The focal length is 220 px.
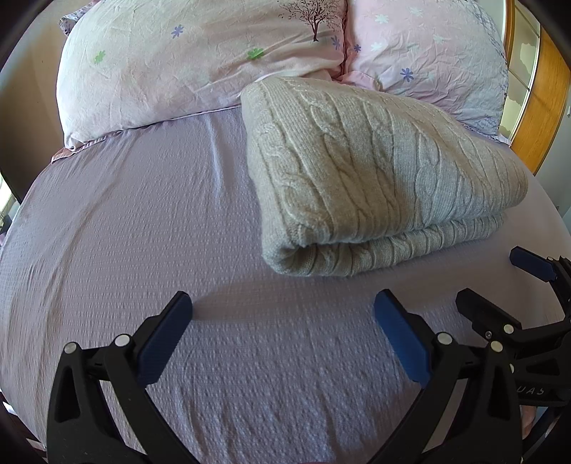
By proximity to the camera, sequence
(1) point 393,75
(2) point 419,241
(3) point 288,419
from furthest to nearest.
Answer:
(1) point 393,75 → (2) point 419,241 → (3) point 288,419

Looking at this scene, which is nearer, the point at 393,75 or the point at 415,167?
the point at 415,167

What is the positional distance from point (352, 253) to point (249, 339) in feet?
0.225

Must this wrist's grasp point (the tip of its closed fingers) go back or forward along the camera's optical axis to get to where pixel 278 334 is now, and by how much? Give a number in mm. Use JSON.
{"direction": "back", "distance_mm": 30}

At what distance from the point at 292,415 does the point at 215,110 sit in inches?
12.87

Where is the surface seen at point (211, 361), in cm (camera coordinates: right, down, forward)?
(-3.6, 6.3, 9.0)

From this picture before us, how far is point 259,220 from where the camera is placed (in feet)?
0.469

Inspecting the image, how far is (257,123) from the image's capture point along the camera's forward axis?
4.10 inches

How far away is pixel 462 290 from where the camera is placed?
10.0cm

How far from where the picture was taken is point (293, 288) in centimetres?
11.5

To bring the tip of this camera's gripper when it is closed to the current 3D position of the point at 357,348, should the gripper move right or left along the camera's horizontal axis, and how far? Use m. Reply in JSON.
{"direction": "right", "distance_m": 0.036}

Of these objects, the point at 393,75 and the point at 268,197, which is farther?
the point at 393,75

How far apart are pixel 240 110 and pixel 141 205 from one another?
0.182 meters

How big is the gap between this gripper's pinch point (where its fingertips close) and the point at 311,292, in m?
0.022

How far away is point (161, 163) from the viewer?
185 mm

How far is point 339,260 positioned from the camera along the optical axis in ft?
0.342

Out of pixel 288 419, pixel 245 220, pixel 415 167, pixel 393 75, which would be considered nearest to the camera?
pixel 288 419

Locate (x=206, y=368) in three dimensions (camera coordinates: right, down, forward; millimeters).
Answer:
(-39, 67, 88)

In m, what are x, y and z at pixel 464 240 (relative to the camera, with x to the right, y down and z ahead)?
(0.136, 0.005, 0.125)

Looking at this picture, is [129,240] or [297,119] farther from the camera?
[129,240]

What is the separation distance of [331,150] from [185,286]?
0.105 meters

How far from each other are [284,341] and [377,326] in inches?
1.92

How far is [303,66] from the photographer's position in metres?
0.233

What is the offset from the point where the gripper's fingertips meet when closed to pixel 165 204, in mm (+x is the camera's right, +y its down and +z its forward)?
(-92, -57, 20)

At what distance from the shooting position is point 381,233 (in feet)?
0.326

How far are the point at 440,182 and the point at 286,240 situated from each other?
0.090 metres

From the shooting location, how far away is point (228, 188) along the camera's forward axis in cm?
16.0
